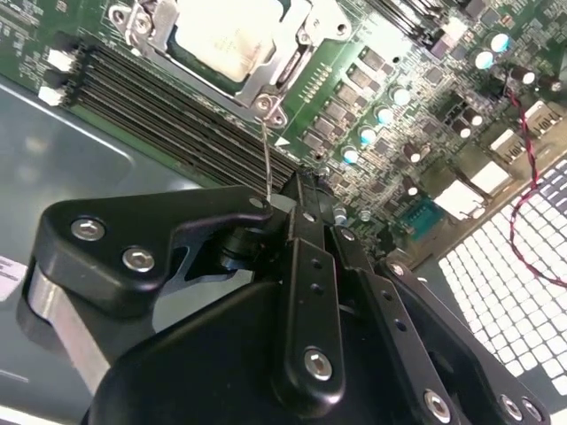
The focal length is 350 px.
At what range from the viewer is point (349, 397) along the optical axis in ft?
0.216

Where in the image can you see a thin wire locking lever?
(267, 159)

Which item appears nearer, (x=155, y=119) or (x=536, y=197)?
(x=536, y=197)

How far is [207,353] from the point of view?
0.204 ft

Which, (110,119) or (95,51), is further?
(110,119)

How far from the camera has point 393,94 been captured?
0.590 ft

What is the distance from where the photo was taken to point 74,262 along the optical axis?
64 mm

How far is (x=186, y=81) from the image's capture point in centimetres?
18.5

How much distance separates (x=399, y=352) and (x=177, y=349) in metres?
0.045

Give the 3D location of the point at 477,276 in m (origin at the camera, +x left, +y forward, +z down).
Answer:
(-0.098, 0.176, 0.033)

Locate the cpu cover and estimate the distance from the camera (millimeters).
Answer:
(298, 66), 177 millimeters

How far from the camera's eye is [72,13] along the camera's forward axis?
0.560ft

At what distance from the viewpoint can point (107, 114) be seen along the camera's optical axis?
0.644 feet

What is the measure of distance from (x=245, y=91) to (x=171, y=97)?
4.2 cm

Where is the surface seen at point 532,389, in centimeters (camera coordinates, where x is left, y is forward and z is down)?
(-9.5, 13.2, 6.8)

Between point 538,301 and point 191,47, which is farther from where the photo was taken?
point 191,47

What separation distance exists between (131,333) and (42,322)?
0.079 feet

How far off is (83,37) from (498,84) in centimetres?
20.9

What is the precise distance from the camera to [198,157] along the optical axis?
21.0 centimetres
